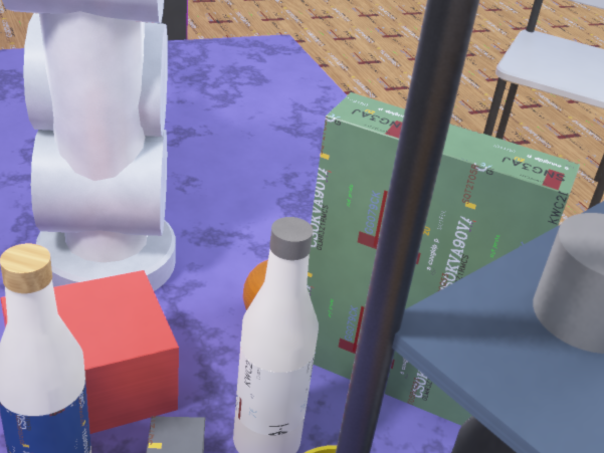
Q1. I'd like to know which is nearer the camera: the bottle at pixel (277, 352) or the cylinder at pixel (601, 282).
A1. cylinder

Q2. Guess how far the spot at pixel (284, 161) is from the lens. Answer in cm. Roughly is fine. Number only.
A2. 108

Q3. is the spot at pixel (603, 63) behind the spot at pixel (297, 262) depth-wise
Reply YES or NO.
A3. YES

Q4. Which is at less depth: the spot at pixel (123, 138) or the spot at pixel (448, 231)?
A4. spot at pixel (448, 231)

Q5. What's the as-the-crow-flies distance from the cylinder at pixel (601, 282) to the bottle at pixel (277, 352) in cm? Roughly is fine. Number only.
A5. 34

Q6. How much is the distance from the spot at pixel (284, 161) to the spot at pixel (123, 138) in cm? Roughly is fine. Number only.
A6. 38

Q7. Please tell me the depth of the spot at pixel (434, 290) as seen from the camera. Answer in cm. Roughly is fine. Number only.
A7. 66

